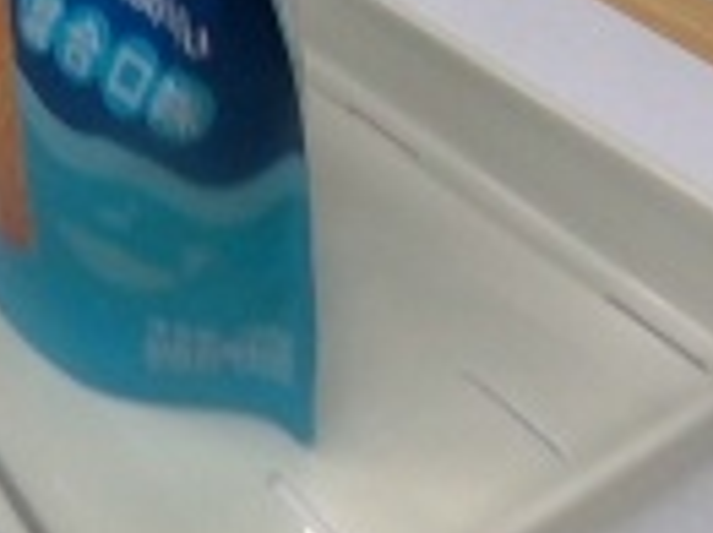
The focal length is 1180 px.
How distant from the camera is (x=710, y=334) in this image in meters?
0.333

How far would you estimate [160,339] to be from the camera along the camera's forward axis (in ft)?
0.911

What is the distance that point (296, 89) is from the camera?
0.234 metres

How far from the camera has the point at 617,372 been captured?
1.069 ft

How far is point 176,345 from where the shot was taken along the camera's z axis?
10.92 inches

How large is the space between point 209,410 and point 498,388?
0.249ft

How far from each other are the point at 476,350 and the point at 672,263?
0.191ft

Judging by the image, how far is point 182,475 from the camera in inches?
11.17

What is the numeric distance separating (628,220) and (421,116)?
0.083 m

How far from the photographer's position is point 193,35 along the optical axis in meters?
0.224

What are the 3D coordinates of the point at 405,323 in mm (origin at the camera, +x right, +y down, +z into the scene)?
(12, 16, 334)

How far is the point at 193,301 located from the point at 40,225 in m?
0.044

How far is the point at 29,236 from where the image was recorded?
0.282m

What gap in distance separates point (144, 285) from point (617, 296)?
146 millimetres

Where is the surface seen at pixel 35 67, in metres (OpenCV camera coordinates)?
(-0.070, -0.043, 0.251)

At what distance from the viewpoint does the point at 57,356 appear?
303 mm

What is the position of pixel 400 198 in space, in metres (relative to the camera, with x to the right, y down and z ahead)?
(0.012, -0.021, 0.376)

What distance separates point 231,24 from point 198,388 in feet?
0.338
